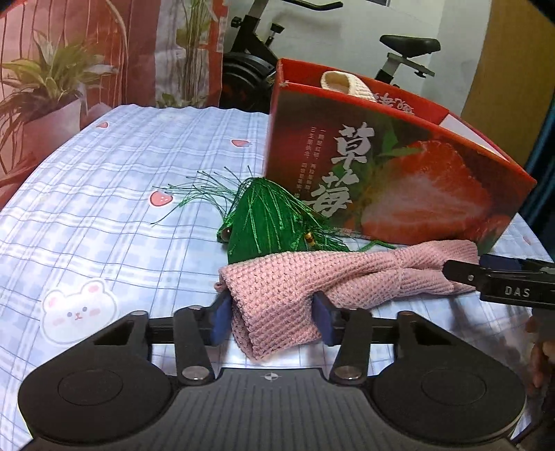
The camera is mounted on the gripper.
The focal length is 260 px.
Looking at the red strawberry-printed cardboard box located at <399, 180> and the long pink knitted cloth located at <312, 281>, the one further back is the red strawberry-printed cardboard box.
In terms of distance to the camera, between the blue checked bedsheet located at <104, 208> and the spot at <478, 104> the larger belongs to the spot at <478, 104>.
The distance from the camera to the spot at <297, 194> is twenty-one centimetres.
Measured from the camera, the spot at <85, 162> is twenty-seven centimetres away.
